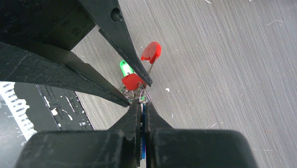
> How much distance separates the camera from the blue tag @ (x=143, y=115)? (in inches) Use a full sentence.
The depth of the blue tag @ (x=143, y=115) is 4in.
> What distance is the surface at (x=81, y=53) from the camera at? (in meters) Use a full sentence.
The range from the camera to the surface at (x=81, y=53) is 0.33m.
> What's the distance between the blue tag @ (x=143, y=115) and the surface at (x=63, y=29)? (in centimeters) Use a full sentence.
From the blue tag @ (x=143, y=115) to the surface at (x=63, y=29) it is 8cm.
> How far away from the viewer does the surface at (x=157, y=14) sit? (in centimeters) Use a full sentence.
The camera sees the surface at (x=157, y=14) at a depth of 35cm.
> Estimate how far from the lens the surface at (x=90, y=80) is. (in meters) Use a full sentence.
The camera is separated from the surface at (x=90, y=80) by 0.11m.
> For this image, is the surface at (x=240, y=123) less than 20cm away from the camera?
no
